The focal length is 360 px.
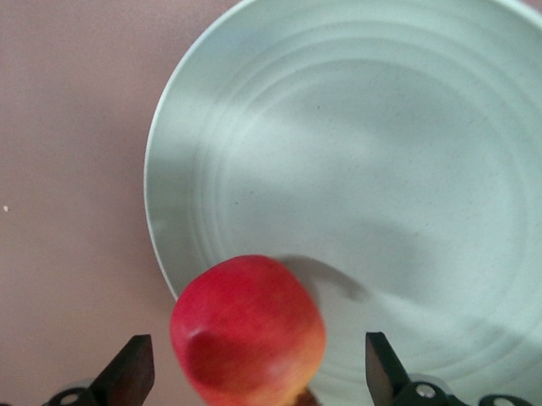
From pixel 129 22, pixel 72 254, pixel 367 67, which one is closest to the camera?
pixel 367 67

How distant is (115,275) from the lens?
11.57 inches

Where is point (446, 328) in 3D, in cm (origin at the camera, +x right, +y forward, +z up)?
(8.6, 17.1, -6.1)

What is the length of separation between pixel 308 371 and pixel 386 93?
129 mm

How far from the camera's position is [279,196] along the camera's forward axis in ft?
0.639

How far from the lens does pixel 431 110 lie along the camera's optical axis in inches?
5.85

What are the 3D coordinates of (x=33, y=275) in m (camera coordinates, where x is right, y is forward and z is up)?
(-0.232, 0.356, -0.071)

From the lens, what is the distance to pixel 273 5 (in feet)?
0.503

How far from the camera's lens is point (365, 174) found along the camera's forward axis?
17.0 centimetres

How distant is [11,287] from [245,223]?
12.73 inches

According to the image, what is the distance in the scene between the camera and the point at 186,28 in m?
0.199

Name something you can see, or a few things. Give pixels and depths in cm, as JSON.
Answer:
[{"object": "fruit", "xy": [249, 336], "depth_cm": 15.5}]

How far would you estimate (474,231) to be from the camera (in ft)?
0.505

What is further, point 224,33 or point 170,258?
point 170,258

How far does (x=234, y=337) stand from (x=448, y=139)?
124 mm

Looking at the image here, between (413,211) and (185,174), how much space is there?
126 millimetres

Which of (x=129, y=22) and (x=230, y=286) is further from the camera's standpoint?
(x=129, y=22)

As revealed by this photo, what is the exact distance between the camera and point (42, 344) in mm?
391
